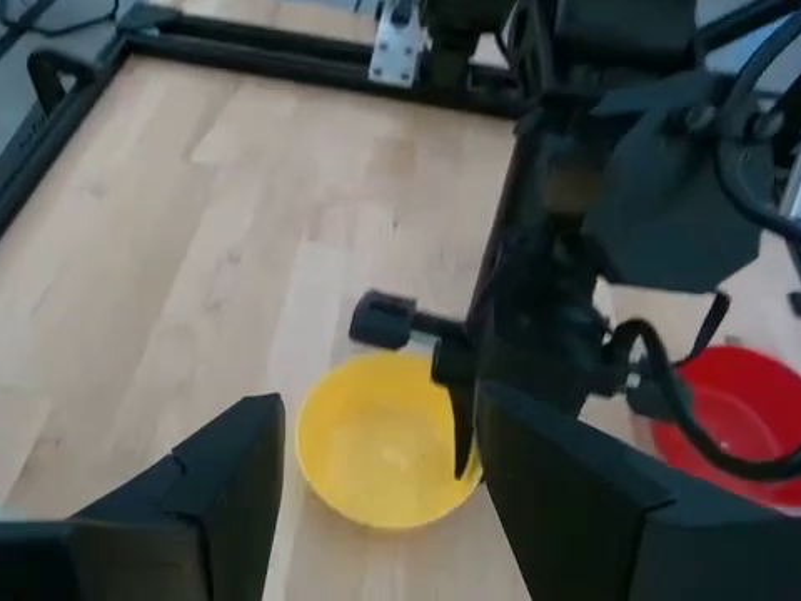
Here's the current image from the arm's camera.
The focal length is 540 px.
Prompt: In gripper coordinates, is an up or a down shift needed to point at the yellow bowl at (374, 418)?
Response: down

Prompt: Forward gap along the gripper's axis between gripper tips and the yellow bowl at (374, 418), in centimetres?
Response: 24.4 centimetres

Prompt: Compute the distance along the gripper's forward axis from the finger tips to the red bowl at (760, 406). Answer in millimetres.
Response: 265 millimetres

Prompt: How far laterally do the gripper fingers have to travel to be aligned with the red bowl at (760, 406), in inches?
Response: right by 12.7 inches

